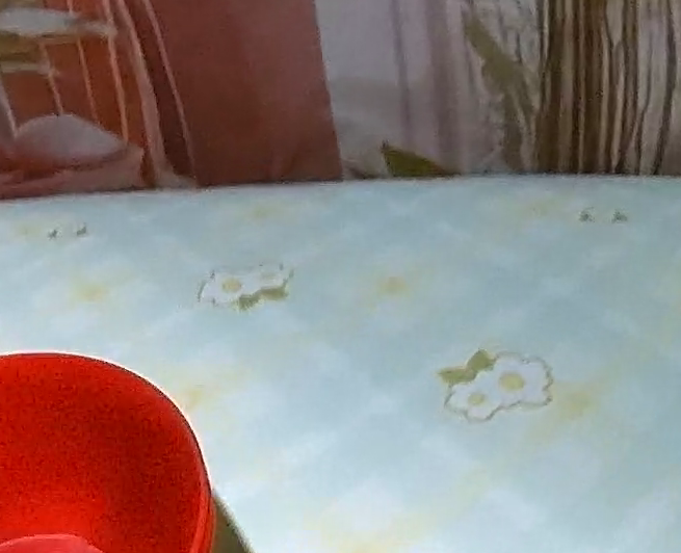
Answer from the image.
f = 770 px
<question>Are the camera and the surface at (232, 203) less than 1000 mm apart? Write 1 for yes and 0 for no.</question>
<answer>1</answer>
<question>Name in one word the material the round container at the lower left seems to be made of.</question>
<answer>Plastic</answer>
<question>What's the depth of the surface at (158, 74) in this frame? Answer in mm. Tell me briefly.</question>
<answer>The surface at (158, 74) sits about 544 mm away.</answer>
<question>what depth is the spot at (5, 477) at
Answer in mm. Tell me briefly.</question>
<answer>About 179 mm.</answer>
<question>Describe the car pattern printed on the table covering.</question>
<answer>It's printed with flowers, not cars.</answer>
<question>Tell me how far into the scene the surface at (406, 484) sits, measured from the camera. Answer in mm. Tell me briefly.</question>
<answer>Around 274 mm.</answer>
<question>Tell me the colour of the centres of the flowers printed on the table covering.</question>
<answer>The flower centres are yellow.</answer>
